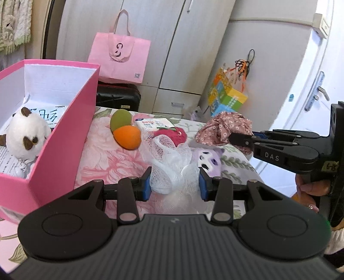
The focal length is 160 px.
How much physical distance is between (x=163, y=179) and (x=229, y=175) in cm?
22.0

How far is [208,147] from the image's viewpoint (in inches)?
11.47

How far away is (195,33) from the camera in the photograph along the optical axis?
88.5 centimetres

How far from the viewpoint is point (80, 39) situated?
686 mm

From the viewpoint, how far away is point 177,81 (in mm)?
1063

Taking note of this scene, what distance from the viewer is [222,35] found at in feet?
3.061

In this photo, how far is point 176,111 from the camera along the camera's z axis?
3.979ft

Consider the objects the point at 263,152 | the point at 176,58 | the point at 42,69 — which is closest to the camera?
the point at 263,152

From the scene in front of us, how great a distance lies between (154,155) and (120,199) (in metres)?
0.064

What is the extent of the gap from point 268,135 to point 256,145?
0.081 meters

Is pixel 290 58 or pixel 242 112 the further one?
pixel 242 112

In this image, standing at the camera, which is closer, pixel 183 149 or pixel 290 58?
pixel 183 149

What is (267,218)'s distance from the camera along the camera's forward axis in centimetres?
5.2

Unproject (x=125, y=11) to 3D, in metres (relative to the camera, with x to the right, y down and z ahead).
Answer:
(-0.273, -0.679, 0.680)

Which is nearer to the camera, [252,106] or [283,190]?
[252,106]

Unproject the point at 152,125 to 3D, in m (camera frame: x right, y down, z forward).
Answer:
(-0.042, -0.015, 0.325)

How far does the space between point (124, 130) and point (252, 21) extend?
3.235 feet

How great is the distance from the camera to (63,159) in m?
0.134

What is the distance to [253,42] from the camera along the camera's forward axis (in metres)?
0.717

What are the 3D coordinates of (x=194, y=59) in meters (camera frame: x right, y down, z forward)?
(0.139, -0.494, 1.001)

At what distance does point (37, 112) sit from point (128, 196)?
0.291 metres

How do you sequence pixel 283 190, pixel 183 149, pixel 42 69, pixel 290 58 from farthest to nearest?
pixel 283 190 > pixel 290 58 > pixel 42 69 > pixel 183 149

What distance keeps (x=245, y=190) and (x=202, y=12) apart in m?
1.085
